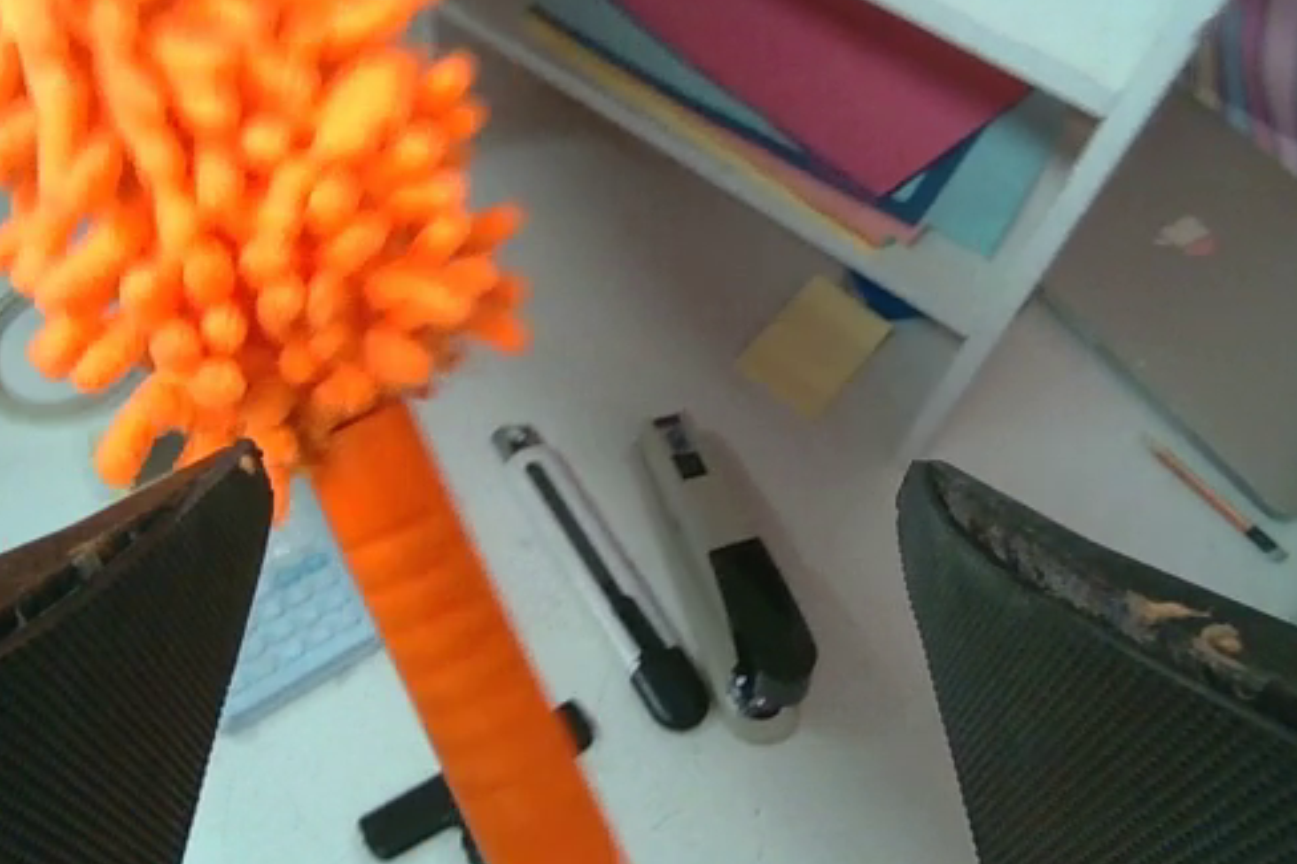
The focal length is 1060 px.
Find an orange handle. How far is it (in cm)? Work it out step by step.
Location: (453, 684)
Edge pixels: (429, 738), (537, 686)
Span in the image = √((537 - 429)² + (738 - 686)²) = 120 px
Real span ≈ 2.3 cm
Distance from the camera = focal length × real span / span in the image = 1060 × 2.3 / 120 = 20.3 cm
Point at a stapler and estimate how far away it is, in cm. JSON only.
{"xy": [734, 567], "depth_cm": 44.3}
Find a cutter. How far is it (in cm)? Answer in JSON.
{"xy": [599, 575], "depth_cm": 48.0}
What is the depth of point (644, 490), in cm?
51.6
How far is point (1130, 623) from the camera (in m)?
0.088
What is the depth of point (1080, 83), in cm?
33.9
